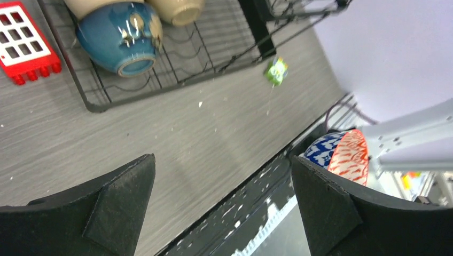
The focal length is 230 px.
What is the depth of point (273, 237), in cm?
52.2
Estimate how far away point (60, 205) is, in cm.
6.4
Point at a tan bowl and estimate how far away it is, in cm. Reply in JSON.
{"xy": [178, 12], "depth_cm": 39.3}
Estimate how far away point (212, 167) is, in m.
0.473
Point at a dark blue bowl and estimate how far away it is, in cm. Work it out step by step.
Position in the image: (118, 31)
Edges: (90, 56), (159, 21)
Size in pixels = √((159 − 90)² + (56 − 21)²) = 77 px
True size ≈ 10.9 cm
Depth = focal length × true size ÷ size in pixels = 230 × 10.9 ÷ 77 = 32.6 cm
